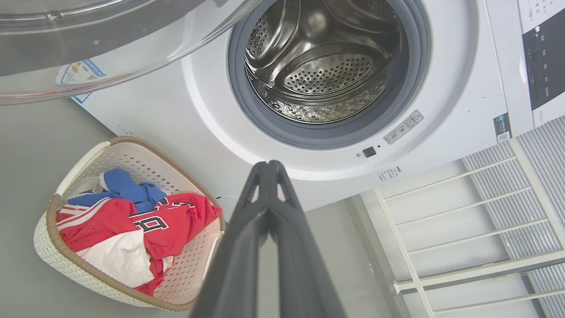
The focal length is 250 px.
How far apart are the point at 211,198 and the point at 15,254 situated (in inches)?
13.25

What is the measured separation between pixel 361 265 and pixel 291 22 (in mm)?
1448

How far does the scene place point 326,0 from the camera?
2.236ft

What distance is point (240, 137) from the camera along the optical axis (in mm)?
553

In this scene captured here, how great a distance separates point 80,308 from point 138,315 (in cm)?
11.1

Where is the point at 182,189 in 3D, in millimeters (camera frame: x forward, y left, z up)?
(557, 222, -68)

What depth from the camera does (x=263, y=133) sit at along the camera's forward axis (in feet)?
1.784

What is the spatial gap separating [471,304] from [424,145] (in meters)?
2.237

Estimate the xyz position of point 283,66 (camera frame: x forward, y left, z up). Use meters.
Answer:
(0.822, -0.002, 0.306)

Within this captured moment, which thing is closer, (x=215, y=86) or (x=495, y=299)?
(x=215, y=86)

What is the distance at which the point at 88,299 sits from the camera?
0.439m

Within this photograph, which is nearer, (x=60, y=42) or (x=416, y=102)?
(x=60, y=42)

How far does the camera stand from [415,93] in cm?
45.6

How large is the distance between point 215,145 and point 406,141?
0.407 metres

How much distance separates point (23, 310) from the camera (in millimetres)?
364

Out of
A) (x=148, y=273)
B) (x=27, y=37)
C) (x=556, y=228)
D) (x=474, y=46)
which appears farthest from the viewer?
(x=556, y=228)

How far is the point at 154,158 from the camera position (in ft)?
1.655

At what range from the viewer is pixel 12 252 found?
0.376 meters

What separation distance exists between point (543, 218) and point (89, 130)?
2593 mm

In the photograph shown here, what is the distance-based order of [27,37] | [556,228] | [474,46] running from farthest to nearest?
[556,228] → [474,46] → [27,37]

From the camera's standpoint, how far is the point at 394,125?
50.3 cm

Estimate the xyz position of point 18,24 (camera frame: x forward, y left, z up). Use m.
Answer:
(0.196, 0.228, 0.116)

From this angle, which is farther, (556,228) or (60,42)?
(556,228)
